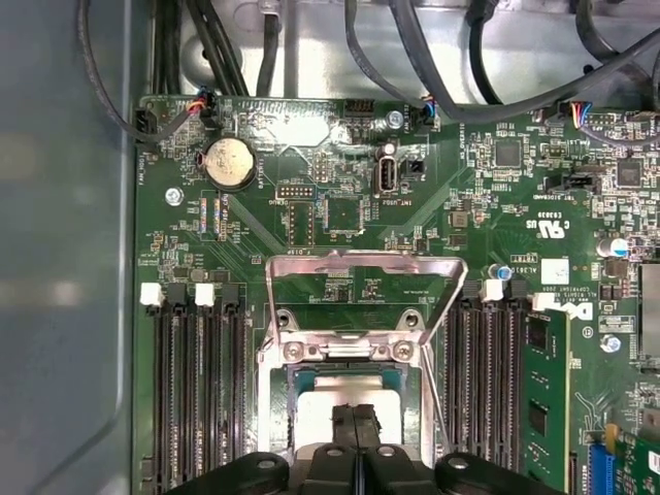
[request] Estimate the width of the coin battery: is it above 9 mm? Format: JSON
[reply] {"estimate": true}
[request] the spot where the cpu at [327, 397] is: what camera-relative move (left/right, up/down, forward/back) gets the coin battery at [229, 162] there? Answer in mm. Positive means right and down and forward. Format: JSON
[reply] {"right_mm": 41, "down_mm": 97, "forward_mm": -2}
